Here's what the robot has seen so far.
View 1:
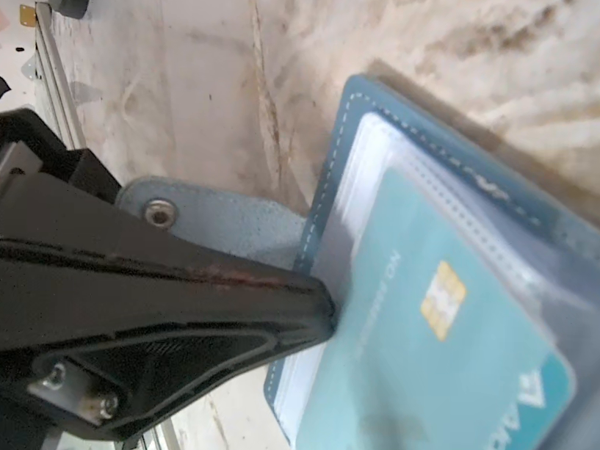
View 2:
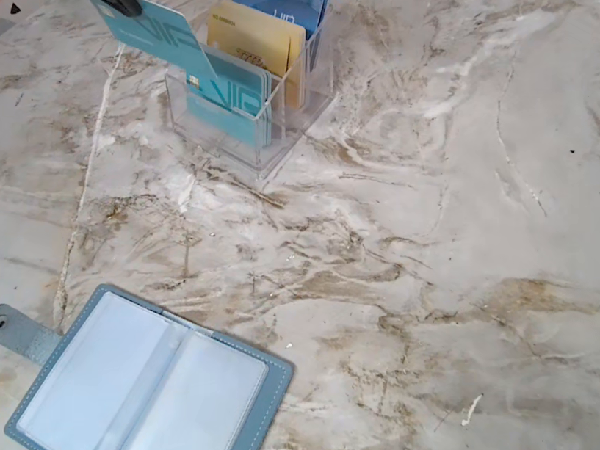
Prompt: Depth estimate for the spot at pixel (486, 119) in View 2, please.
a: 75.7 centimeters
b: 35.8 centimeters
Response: b: 35.8 centimeters

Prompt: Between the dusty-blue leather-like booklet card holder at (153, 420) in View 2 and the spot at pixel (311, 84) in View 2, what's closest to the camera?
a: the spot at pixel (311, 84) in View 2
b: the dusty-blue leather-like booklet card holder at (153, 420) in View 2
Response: b: the dusty-blue leather-like booklet card holder at (153, 420) in View 2

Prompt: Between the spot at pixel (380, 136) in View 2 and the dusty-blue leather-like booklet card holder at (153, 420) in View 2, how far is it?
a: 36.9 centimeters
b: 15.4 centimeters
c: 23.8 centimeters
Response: c: 23.8 centimeters

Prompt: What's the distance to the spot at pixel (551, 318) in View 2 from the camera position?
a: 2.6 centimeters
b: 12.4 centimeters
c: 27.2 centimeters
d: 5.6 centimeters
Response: c: 27.2 centimeters

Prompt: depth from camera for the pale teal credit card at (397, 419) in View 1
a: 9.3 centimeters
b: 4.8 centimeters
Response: a: 9.3 centimeters

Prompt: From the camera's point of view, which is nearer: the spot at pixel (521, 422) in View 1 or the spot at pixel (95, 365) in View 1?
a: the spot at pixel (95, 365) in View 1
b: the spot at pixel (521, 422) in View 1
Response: b: the spot at pixel (521, 422) in View 1

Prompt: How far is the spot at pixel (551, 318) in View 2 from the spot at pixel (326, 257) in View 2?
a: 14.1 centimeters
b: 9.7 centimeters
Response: a: 14.1 centimeters

